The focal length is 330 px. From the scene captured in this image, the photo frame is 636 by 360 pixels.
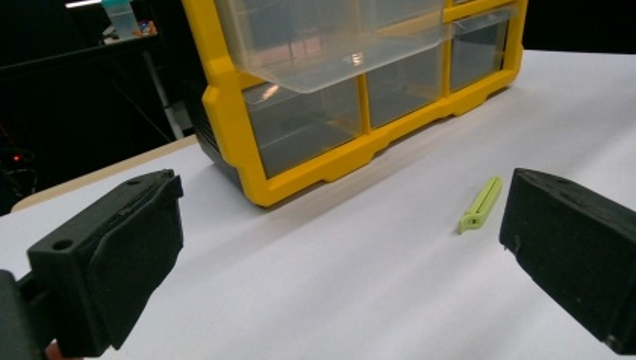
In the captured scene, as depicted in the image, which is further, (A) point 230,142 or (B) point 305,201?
(B) point 305,201

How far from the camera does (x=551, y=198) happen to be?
0.241 feet

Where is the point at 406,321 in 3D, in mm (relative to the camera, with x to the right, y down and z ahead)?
(49, 79, 183)

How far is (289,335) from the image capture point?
186 millimetres

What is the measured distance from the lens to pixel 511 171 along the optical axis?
28.9 cm

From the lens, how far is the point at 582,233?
2.64 inches

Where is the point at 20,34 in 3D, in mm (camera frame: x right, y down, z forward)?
(-1114, -547, 1226)

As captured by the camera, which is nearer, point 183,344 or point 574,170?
point 183,344

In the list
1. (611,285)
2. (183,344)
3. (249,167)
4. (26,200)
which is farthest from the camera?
(26,200)

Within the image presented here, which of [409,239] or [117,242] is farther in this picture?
[409,239]

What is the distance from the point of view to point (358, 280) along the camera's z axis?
0.212m

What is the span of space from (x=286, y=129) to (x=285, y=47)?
3.62 inches

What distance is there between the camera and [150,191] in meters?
0.081

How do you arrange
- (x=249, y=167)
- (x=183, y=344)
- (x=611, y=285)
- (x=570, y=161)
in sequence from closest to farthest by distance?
1. (x=611, y=285)
2. (x=183, y=344)
3. (x=249, y=167)
4. (x=570, y=161)

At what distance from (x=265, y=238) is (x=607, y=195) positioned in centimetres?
26.2

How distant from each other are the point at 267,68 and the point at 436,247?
16.4 centimetres

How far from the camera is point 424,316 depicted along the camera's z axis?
0.603ft

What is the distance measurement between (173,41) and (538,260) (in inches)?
11.25

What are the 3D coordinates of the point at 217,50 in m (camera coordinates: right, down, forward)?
(-0.068, -0.087, 0.220)

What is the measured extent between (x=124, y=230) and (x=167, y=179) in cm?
2.1

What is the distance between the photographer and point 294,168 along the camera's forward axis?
30.2 cm

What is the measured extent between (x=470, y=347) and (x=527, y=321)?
0.118 feet

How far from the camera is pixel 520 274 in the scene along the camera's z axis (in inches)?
7.79
